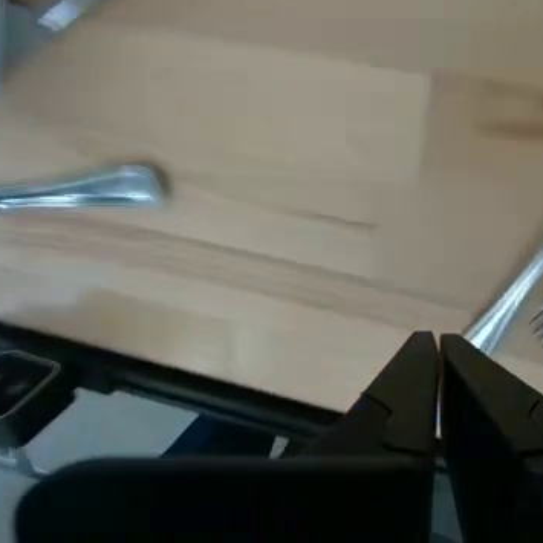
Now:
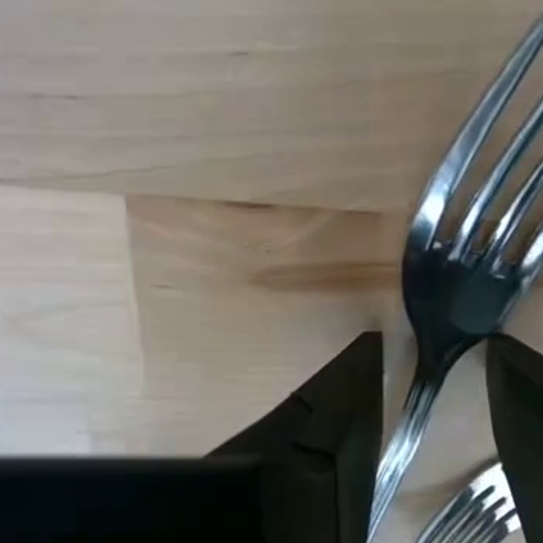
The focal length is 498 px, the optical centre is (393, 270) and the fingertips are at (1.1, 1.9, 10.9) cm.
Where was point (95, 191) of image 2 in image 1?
[412, 72]
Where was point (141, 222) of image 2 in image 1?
[437, 92]
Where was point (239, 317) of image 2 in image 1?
[478, 152]
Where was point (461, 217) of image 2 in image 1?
out of view
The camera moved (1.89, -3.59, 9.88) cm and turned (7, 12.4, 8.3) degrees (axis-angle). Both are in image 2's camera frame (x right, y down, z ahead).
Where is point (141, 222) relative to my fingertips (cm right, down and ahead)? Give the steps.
Same point in image 1: (437, 92)
Lens distortion: small
Without the rotation = (437, 92) rotated by (-7, -12.4, -8.3) degrees = (308, 160)
Shift in x = 308 - 141 = 167 px
Pixels from centre = 308 - 393 = -85 px
Depth = (focal length * move right - pixels from centre * move ahead) / shift = (498 * 1.89 - (-85) * 9.88) / 167 = (941.22 - (-839.8)) / 167 = 1781.02 / 167 = 10.7 cm
Right of the camera = (x - centre x) * depth / focal length = (141 - 393) * 10.7 / 498 = -5.4 cm
Down from the camera = (y - centre y) * depth / focal length = (222 - 270) * 10.7 / 498 = -1.0 cm
Offset = (right, down, depth) - fingertips = (-5.4, -1.0, 10.7) - (1.1, 1.9, 10.9) = (-6.5, -2.9, -0.2) cm
If I closed now, would that point be between the fingertips? no
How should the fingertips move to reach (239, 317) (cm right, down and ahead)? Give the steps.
Same point in image 1: (478, 152)
Lens distortion: small
Without the rotation = (478, 152) rotated by (-7, -12.4, -8.3) degrees = (356, 213)
Shift in x = 356 - 239 = 117 px
Pixels from centre = 356 - 393 = -37 px
Depth = (focal length * move right - pixels from centre * move ahead) / shift = (498 * 1.89 - (-37) * 9.88) / 117 = (941.22 - (-365.56)) / 117 = 1306.78 / 117 = 11.2 cm
Right of the camera = (x - centre x) * depth / focal length = (239 - 393) * 11.2 / 498 = -3.5 cm
Down from the camera = (y - centre y) * depth / focal length = (317 - 270) * 11.2 / 498 = 1.1 cm
Offset = (right, down, depth) - fingertips = (-3.5, 1.1, 11.2) - (1.1, 1.9, 10.9) = (-4.6, -0.8, 0.3) cm
If I closed now, would that point be between the fingertips? maybe
